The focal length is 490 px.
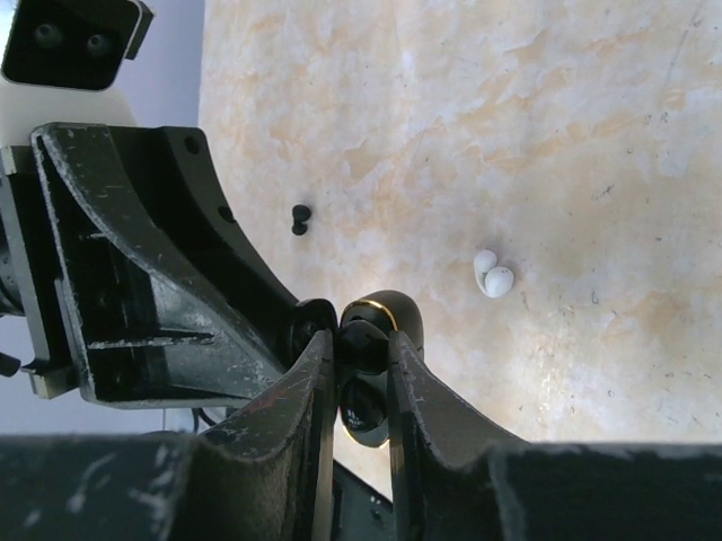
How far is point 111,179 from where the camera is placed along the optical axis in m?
0.169

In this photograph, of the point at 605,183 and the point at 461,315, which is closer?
the point at 605,183

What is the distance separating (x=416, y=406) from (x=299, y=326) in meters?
0.080

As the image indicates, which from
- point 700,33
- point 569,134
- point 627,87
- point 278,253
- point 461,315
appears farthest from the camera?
point 278,253

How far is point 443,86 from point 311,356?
0.244 meters

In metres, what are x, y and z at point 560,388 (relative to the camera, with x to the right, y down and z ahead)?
(0.105, 0.062, 0.251)

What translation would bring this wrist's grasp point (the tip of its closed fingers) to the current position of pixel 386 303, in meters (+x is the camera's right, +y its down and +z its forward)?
(0.007, -0.010, 0.014)

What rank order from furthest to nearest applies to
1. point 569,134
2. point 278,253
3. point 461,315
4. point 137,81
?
1. point 137,81
2. point 278,253
3. point 461,315
4. point 569,134

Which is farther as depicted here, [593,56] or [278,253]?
[278,253]

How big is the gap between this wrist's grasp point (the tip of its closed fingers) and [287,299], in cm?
4.4

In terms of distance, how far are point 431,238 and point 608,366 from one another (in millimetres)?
133

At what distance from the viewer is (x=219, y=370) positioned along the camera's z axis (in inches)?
6.55

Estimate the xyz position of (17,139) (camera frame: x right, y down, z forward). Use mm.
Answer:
(-120, -46, 174)

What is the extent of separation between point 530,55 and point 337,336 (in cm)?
20.3

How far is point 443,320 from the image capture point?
0.312 m

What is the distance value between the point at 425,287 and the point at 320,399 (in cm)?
23.4

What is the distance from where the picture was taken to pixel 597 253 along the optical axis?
23.5 centimetres

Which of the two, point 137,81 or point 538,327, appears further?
point 137,81

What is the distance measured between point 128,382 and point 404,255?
20.2 centimetres

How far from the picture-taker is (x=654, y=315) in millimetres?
216

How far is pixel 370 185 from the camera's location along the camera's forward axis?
0.365 metres

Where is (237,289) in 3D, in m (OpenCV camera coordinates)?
(-0.046, 0.007, 0.183)

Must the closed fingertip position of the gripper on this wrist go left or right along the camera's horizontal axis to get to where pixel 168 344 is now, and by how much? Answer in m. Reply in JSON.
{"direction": "left", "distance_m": 0.067}

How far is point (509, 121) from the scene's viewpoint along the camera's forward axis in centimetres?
27.3

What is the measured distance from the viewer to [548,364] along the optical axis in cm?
25.6

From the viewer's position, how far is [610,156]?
23.0 cm

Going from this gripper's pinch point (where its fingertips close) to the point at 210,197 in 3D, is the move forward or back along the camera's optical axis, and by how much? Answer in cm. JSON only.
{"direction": "forward", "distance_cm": 5.2}
